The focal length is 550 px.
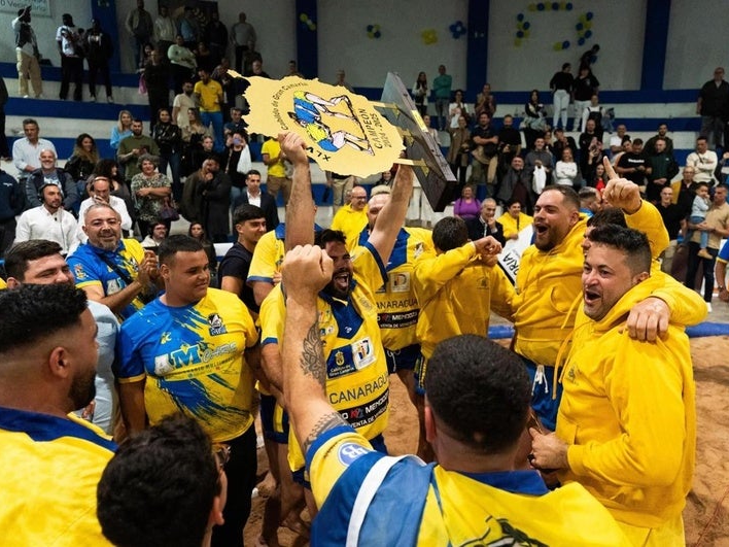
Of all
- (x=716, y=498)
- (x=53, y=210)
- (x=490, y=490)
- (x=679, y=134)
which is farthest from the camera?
(x=679, y=134)

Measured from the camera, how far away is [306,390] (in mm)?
1601

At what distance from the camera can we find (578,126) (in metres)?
15.0

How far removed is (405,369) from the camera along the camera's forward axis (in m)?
4.77

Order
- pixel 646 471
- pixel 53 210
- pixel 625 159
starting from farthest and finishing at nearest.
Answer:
pixel 625 159, pixel 53 210, pixel 646 471

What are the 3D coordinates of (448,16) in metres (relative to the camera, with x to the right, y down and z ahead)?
(2.67, -8.15, 17.61)

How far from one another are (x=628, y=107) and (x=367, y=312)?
1641cm

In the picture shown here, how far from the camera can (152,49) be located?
42.0ft

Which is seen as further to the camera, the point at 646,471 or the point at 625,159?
the point at 625,159

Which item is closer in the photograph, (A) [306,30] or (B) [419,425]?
(B) [419,425]

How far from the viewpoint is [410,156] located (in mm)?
2611

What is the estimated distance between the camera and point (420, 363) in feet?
14.8

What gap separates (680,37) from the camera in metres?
16.8

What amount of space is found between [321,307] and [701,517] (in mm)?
3222

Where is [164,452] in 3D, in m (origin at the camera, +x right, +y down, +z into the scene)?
(-0.46, 0.41, 1.28)

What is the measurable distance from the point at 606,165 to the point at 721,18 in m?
17.1

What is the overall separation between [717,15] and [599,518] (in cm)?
1988

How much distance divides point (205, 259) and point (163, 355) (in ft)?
1.86

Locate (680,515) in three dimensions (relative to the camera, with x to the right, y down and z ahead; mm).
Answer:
(1284, 985, 2241)

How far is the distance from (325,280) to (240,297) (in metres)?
2.78

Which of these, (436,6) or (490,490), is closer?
(490,490)

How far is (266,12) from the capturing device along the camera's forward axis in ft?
53.9

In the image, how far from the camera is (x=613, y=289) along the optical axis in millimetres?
2334
